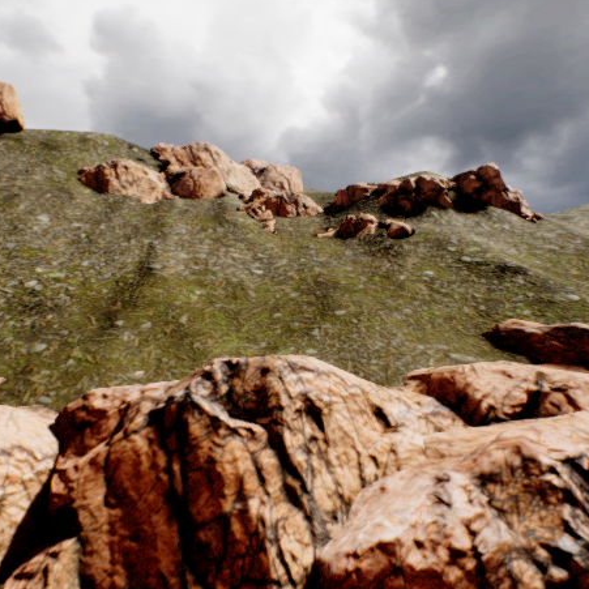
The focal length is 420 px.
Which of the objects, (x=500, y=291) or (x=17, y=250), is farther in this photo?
(x=17, y=250)

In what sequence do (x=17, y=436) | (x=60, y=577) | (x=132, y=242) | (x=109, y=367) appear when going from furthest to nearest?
(x=132, y=242) > (x=109, y=367) > (x=17, y=436) > (x=60, y=577)

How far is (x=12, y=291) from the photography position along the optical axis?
45.2m

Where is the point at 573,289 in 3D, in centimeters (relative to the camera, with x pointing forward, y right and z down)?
(4262, 2912, -57)

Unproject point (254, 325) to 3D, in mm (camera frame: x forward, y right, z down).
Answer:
(40177, -3827, 2962)

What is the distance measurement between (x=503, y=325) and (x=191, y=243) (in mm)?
39493

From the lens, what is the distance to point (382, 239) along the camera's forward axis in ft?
189

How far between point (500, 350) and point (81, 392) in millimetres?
33378

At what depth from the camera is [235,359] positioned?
24293mm

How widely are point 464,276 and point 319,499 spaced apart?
35325 mm

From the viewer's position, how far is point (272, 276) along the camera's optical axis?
51006 millimetres

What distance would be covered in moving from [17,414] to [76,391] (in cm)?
745

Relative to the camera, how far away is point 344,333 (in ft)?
122

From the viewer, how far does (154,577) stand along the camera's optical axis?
1788cm

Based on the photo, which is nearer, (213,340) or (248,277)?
(213,340)

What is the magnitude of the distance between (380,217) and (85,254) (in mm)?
42137

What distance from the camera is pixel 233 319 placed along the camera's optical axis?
41011mm

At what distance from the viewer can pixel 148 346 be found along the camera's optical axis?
120 feet

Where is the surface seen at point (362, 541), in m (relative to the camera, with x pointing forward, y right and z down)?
(15.59, 2.53, 9.12)

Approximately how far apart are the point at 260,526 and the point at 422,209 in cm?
5503

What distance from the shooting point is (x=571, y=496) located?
15.8 meters

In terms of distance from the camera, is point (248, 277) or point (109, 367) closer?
point (109, 367)

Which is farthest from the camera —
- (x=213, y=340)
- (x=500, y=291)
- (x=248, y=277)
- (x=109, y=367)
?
(x=248, y=277)
